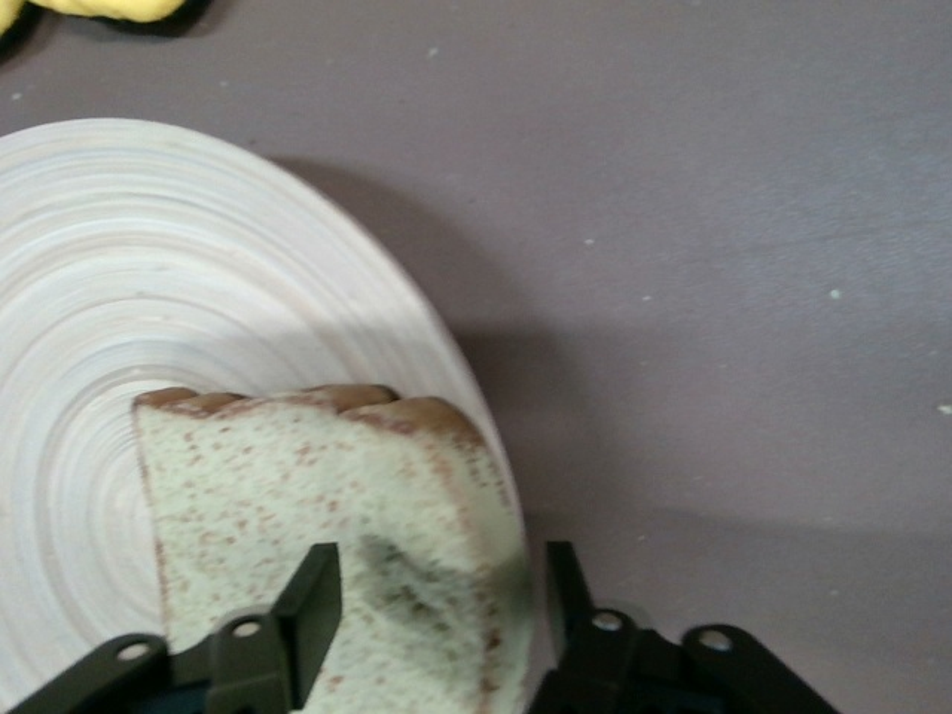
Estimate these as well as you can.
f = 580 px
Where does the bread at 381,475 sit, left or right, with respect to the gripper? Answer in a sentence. Relative to the end effector, the bread at 381,475 falls on the left.
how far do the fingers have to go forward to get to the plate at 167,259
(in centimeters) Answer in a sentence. Only counting the approach direction, the plate at 167,259 is forward of the fingertip plane by 4.0 centimeters.
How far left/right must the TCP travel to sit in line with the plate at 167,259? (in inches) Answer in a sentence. I need to move sideways to line up with the plate at 167,259, and the move is 3.7 inches to the left.
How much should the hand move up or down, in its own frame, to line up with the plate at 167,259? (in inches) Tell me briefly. The gripper should go 3.5 inches up.
